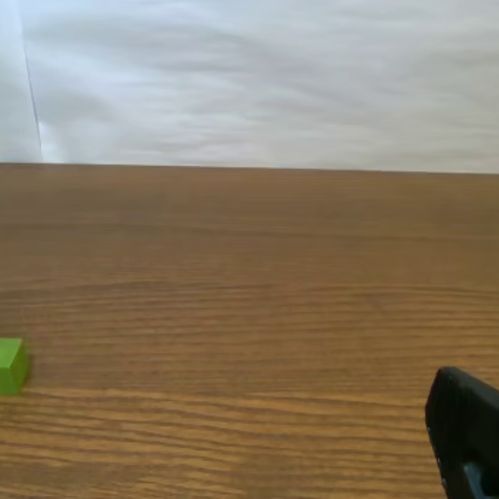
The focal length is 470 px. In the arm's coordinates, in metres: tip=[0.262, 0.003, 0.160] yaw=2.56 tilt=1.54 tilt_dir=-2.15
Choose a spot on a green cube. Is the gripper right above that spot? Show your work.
Green cube: at (0, 365)
Spot straight below the gripper: below the image
Error right in the image ≈ -0.131 m
Error up in the image ≈ 0.150 m
Image right, in the arm's axes = (cos(yaw), sin(yaw)) = (cos(2.56), sin(2.56)) = (-0.836, 0.549)
Image up, in the arm's axes = (-sin(yaw), cos(yaw)) = (-0.549, -0.836)
Move = error right × image right + error up × image up = -0.131 × (-0.836, 0.549) + 0.150 × (-0.549, -0.836) = (0.027, -0.197) m
Target = tip + move = (0.262, 0.003) + (0.027, -0.197) = (0.289, -0.194) m
Distance to move = √(0.027² + (-0.197)²) = 0.199 m
Lined up (within 0.02 m)? 0.199 ≥ 0.02, so no
